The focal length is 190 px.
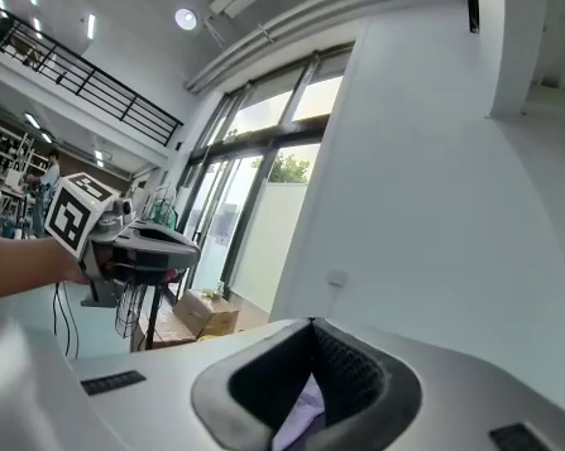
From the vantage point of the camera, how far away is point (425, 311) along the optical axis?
666mm

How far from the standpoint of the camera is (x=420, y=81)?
951 mm

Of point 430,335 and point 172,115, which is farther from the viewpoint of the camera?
point 172,115

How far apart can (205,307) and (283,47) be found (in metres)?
3.549

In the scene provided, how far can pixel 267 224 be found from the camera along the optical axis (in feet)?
6.072

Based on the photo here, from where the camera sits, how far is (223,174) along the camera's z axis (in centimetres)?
257.9

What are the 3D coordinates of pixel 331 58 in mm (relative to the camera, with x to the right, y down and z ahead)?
(603, -2385, 2130)

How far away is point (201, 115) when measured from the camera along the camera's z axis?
352.7 centimetres

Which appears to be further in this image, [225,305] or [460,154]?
[225,305]

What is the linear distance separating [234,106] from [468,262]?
12.738 feet

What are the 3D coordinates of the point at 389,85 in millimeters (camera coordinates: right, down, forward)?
(770, -1079, 1097)

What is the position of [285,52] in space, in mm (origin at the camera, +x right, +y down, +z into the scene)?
(-73, -2753, 2441)

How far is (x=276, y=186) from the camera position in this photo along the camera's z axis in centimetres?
193.8

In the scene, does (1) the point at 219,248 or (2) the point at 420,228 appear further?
(1) the point at 219,248

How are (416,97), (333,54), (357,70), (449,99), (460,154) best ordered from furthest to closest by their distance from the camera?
(333,54) > (357,70) > (416,97) > (449,99) > (460,154)

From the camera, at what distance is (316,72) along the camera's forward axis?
7.210 feet

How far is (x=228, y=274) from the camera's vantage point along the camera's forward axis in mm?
1930

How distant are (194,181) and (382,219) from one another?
3032mm

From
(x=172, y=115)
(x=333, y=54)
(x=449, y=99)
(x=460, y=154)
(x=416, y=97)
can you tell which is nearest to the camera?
(x=460, y=154)

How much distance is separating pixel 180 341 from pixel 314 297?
950 mm

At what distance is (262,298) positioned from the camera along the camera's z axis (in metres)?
1.632

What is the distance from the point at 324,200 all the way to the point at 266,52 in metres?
3.079

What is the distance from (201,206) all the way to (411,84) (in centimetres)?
280.7
